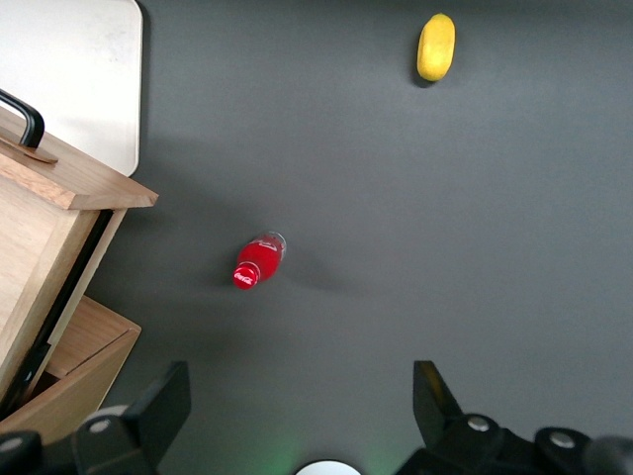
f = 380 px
Find how much deeper the spot at [281, 232] is than the spot at [455, 438] in this image. (in centimeters) Round it. 52 cm
What's the depth of the spot at [245, 330] in this frame (centimeters)? Round it. 63 cm
Determine whether the spot at [178, 427] is positioned at a distance of less than 9 cm from the camera. True or false? false
Report the depth difference of the spot at [224, 374] with respect to the spot at [156, 452]. (in centimeters) Round it. 53 cm
